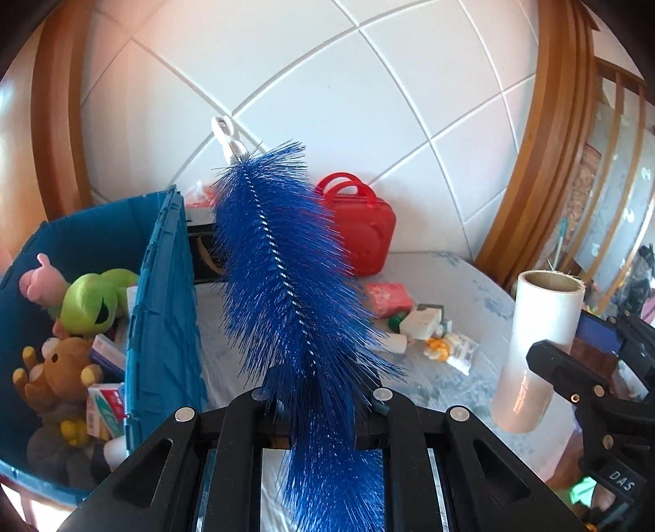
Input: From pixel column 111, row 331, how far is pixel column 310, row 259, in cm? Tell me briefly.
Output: About 44.8 centimeters apart.
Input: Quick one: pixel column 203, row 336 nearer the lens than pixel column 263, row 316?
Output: No
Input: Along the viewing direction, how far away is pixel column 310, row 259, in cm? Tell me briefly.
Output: The depth is 11.1 centimeters.
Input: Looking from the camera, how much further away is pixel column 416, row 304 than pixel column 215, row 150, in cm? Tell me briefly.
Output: 16.6 centimeters behind.
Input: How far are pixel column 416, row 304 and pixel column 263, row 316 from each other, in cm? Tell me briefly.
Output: Around 70.3 centimeters.
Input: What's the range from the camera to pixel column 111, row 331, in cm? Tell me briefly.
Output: About 32.9 centimeters.
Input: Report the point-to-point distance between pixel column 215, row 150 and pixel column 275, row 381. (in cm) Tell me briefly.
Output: Around 66.3 centimeters, point to point.
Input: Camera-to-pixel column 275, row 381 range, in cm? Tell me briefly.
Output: Close to 8.0 centimeters.
